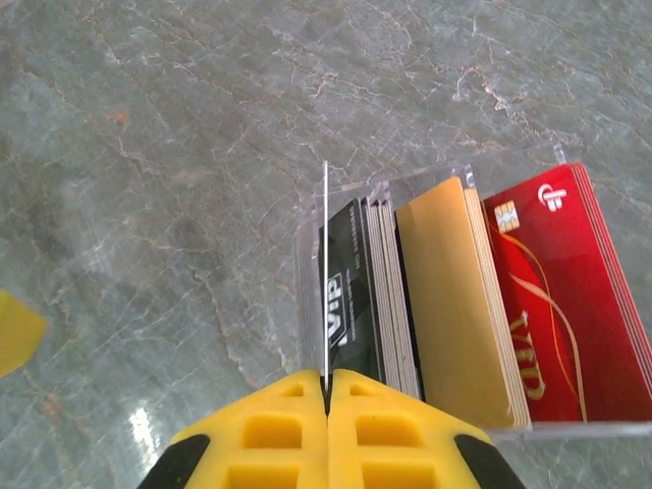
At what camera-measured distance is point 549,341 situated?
0.14 metres

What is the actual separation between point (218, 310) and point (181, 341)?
25 millimetres

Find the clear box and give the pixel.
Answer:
[307,265]

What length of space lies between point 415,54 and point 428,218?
14.5 cm

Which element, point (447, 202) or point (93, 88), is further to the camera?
point (93, 88)

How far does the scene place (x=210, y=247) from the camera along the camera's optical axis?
0.743ft

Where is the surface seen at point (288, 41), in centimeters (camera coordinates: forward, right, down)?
(27.4, -2.9, -13.8)

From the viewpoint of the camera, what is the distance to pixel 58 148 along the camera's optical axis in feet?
0.88

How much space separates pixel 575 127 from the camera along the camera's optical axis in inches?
8.76

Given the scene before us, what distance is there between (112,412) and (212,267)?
0.09 m

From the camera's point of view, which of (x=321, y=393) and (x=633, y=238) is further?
(x=633, y=238)

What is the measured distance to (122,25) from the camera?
0.30 metres

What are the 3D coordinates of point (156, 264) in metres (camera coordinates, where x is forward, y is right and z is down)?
(0.227, -0.099, 0.013)

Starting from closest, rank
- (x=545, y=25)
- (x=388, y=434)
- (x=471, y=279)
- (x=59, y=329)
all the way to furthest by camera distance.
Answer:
(x=388, y=434) → (x=471, y=279) → (x=59, y=329) → (x=545, y=25)

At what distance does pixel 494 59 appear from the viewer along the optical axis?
246 millimetres

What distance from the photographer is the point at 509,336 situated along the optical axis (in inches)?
5.25

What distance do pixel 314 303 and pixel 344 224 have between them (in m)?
0.05

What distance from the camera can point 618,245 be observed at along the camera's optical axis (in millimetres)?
197
